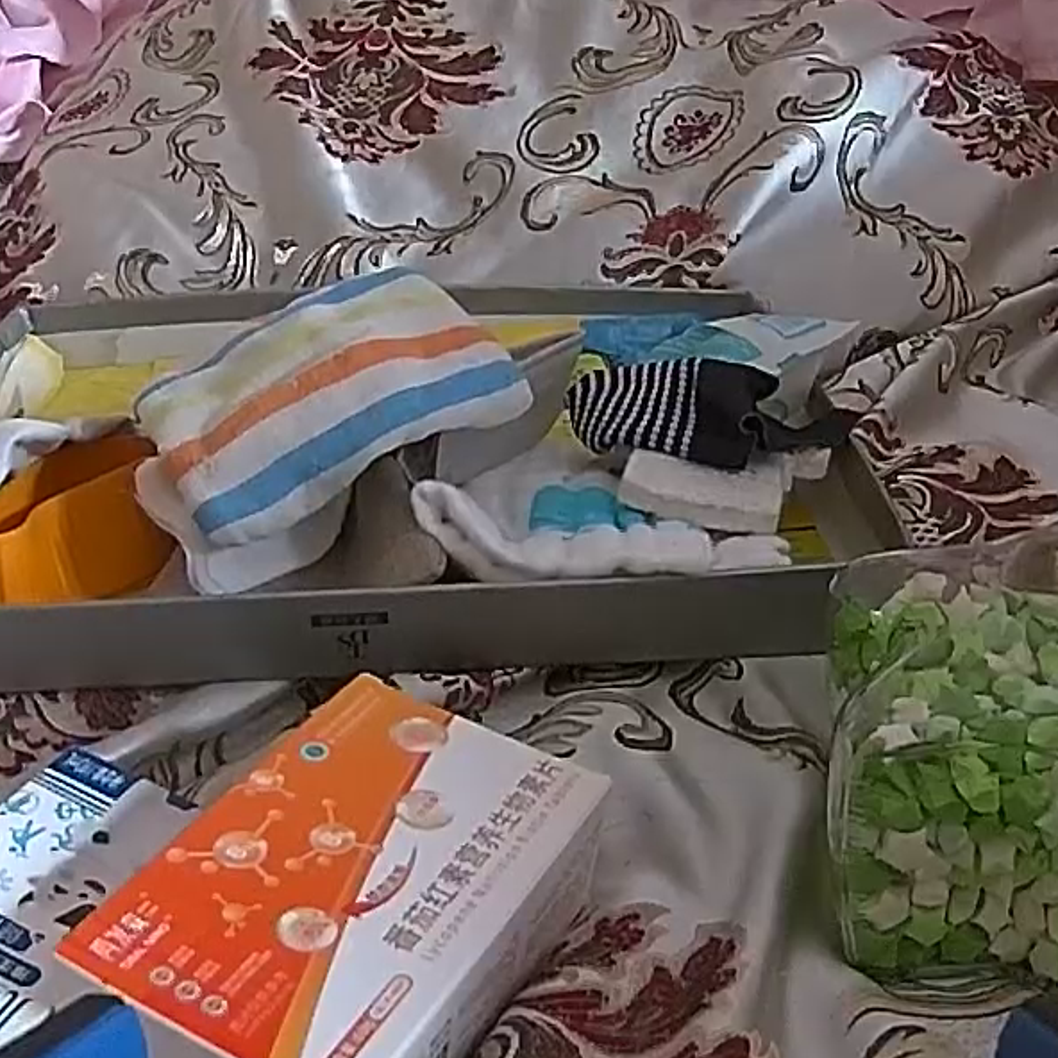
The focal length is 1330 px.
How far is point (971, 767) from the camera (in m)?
0.312
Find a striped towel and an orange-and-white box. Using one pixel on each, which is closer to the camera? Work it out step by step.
Striped towel: pixel (372, 363), depth: about 41.2 cm
Orange-and-white box: pixel (322, 944), depth: about 27.8 cm
Comparison: 27.8 < 41.2
Answer: orange-and-white box
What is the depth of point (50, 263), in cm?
61.2
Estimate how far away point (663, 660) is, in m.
0.439
